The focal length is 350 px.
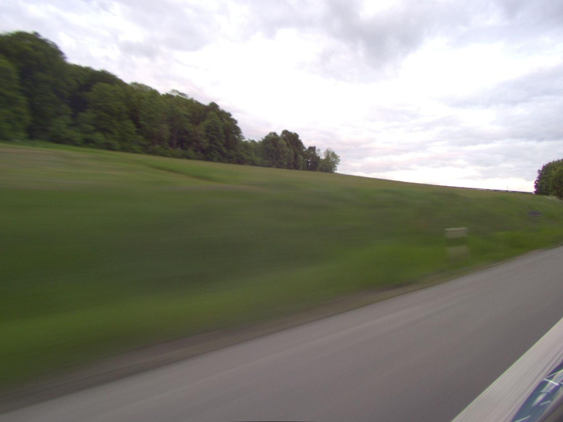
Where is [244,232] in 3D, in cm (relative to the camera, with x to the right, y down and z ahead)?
(-83, 45, 773)

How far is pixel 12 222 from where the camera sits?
555 centimetres

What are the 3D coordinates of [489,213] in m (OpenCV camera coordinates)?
(10.90, 0.11, 18.55)

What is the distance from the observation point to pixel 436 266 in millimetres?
8336

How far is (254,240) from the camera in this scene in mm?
7647

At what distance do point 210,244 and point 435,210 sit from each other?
38.8 ft

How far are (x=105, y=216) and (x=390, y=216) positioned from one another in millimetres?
9124

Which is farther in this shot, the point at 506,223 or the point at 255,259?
the point at 506,223

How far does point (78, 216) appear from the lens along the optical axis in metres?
6.28

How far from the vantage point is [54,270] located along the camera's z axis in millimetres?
5013

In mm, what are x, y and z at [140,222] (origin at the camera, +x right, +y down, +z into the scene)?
(-2758, 210, 6765)

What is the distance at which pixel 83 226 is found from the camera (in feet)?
19.7

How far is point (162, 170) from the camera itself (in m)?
25.3

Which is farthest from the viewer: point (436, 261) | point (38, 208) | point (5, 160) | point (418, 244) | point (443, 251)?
point (5, 160)

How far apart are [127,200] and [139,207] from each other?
87 centimetres

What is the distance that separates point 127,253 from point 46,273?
123 cm

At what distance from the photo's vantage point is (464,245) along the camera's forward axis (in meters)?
10.9

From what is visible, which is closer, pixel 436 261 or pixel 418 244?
pixel 436 261

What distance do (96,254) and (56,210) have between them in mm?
1627

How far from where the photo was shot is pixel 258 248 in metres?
7.58

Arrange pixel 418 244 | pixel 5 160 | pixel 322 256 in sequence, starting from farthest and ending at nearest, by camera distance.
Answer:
pixel 5 160 → pixel 418 244 → pixel 322 256

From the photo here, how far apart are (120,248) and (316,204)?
22.1 ft

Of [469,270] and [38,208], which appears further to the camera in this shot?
[469,270]
